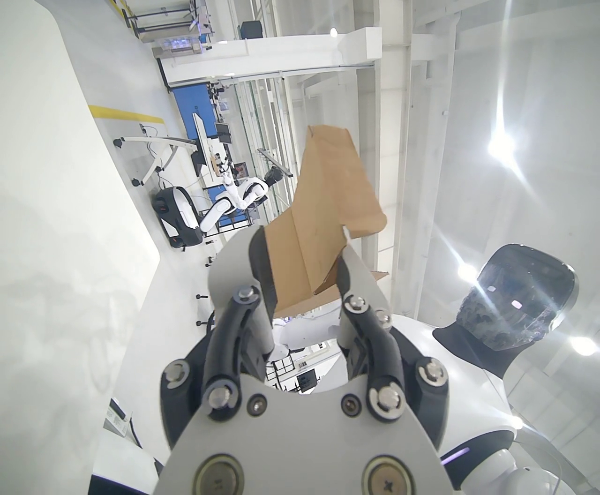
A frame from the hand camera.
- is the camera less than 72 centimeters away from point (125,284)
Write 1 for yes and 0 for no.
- 1
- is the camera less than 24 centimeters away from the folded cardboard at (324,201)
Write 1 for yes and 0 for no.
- 1
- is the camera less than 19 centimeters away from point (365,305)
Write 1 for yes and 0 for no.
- 1
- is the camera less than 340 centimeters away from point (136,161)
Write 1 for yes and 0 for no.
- 1
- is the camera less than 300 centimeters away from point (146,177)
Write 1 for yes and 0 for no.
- 1
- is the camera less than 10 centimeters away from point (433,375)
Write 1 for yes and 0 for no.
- 1
